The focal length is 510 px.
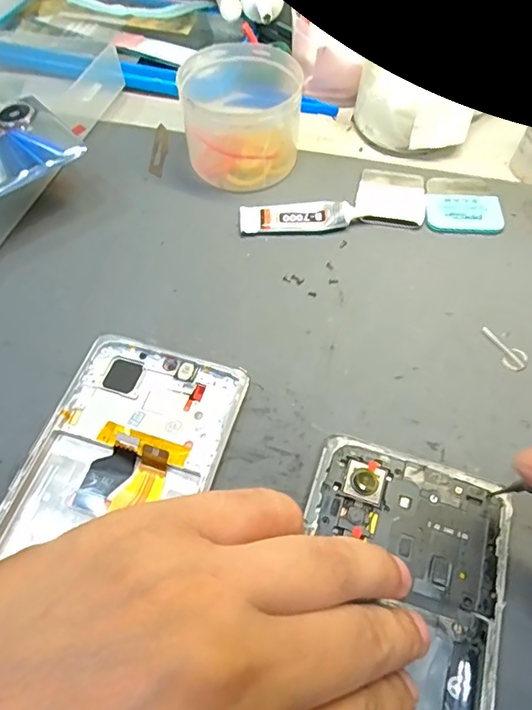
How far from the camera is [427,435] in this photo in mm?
210

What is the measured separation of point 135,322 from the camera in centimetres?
23.7

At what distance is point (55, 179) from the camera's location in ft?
0.94

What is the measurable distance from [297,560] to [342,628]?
0.02 m

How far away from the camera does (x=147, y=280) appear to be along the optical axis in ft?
0.82

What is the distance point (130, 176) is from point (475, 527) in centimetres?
25.0

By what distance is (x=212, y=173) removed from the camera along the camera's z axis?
287 mm

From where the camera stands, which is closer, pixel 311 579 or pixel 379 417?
pixel 311 579

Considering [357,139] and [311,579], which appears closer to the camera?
[311,579]

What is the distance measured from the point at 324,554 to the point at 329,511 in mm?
62

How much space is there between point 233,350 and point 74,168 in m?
0.16

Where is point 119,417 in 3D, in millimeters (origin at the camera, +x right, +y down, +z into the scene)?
(-60, 26, 210)

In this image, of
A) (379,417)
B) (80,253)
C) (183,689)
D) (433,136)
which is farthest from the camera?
(433,136)

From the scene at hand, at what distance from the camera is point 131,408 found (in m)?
0.21

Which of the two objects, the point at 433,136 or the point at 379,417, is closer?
the point at 379,417

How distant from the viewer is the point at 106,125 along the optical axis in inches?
12.55

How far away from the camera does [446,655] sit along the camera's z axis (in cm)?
16.3

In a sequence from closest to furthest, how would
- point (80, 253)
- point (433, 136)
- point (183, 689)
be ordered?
1. point (183, 689)
2. point (80, 253)
3. point (433, 136)

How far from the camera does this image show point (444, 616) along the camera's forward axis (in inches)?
6.61

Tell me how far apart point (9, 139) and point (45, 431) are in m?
0.16

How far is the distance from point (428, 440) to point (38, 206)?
0.23 metres

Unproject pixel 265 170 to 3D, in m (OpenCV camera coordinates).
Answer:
(0.000, -0.103, 0.283)

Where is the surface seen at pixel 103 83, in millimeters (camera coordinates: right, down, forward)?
(-96, -161, 301)
